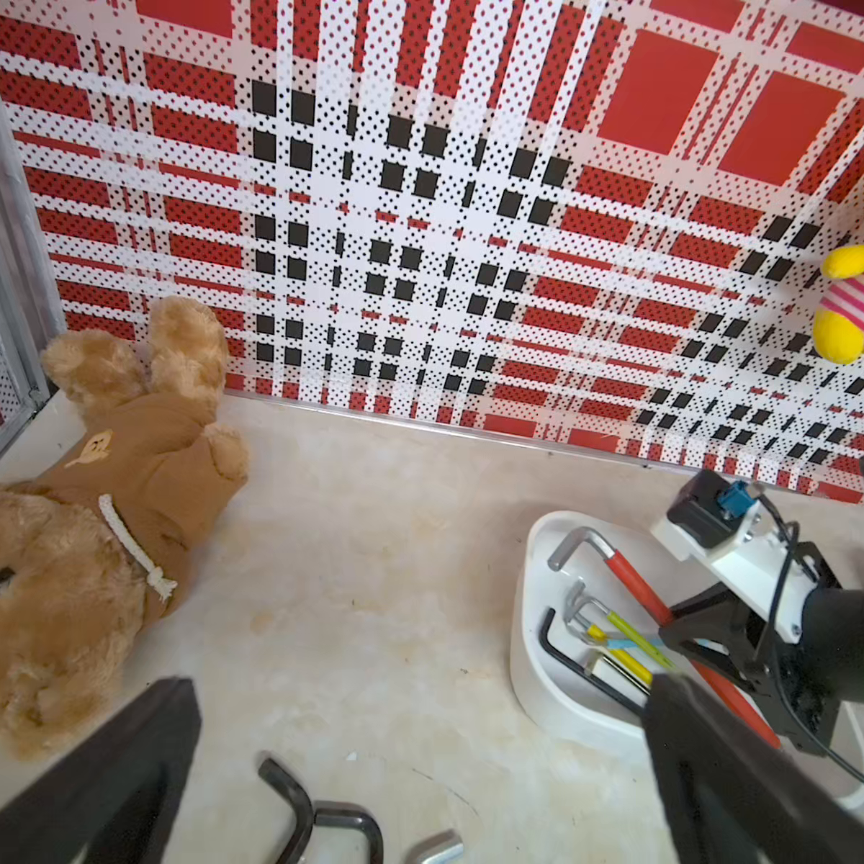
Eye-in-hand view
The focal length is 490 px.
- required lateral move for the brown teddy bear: Left.
